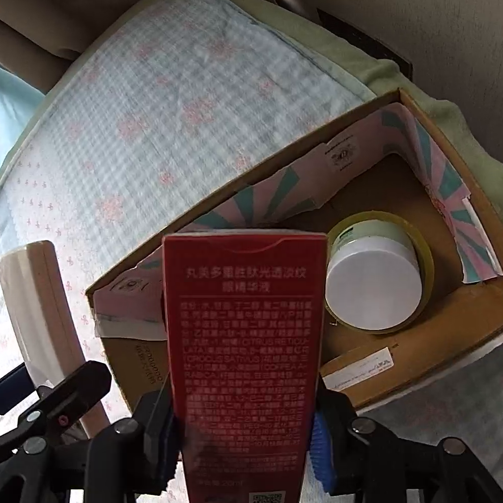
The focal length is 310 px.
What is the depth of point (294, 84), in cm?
28.8
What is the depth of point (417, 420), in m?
0.237
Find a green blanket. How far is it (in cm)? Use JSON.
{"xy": [496, 179], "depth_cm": 21.7}
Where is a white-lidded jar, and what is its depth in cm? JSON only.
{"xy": [373, 281], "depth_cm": 19.3}
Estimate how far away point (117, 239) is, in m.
0.381
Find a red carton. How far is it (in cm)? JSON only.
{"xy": [246, 347], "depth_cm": 8.1}
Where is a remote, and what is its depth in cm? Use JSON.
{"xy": [37, 307], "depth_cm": 12.0}
